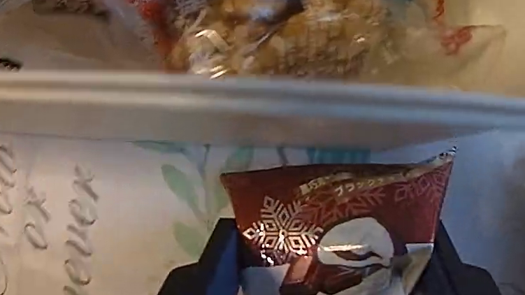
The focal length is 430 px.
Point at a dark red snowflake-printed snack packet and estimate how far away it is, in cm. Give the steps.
Location: (327, 234)
Endpoints: (242, 257), (435, 233)
Apparent size = sqrt((435 - 242)**2 + (257 - 233)**2) = 194 px
Real size ~ 4.6 cm
Distance from the camera = focal length * real size / apparent size = 430 * 4.6 / 194 = 10.2 cm
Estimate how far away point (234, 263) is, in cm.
9.7
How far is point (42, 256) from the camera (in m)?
0.102
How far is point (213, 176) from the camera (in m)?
0.110
